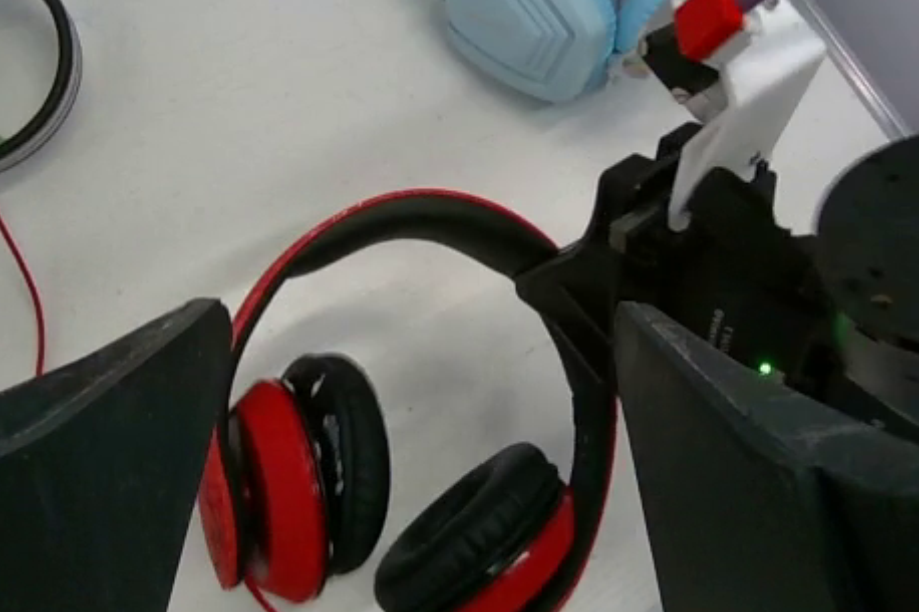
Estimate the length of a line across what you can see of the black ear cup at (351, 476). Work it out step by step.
True span: about 7.8 cm
Edge pixels: (323, 356), (370, 555)
Apparent span = sqrt((370 - 323)^2 + (555 - 356)^2) = 204 px
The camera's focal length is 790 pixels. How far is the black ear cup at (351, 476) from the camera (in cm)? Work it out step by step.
Distance = focal length * true span / apparent span = 790 * 7.8 / 204 = 30.2 cm
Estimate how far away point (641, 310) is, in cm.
13.8
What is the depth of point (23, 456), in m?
0.080
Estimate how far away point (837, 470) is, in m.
0.069
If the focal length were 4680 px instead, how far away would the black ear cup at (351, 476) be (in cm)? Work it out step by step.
Distance = focal length * true span / apparent span = 4680 * 7.8 / 204 = 178.9 cm
